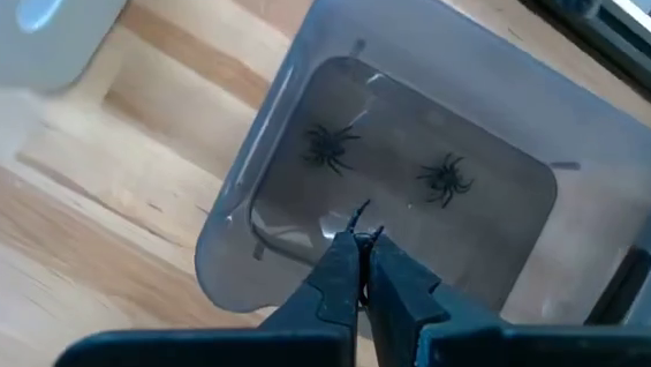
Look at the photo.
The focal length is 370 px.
Operator: The dark grey bin at 267,129 and the black spider trinket at 364,253: which one is nearer to the camera?
Robot: black spider trinket
Operator: Let me know the depth of the surface at 227,50. [mm] No need to be exact. Just the number.
Robot: 208
Operator: What's the range from the camera to the surface at 169,29, in mm? No need to be exact. Just the number.
Robot: 203
Operator: Estimate the camera's range to the surface at 20,216. [mm] No need to be exact. Just the number.
Robot: 202
Operator: depth from camera for the surface at 348,79
[mm] No need to be exact. Just the number.
Robot: 217
Operator: In this picture, how far from the camera is the surface at 464,212, in mm? No need to be exact. Just the number.
Robot: 233
Operator: How far does the surface at 613,132 lie from the point of view of this shot, in mm? No need to be exact. Just the number.
Robot: 241
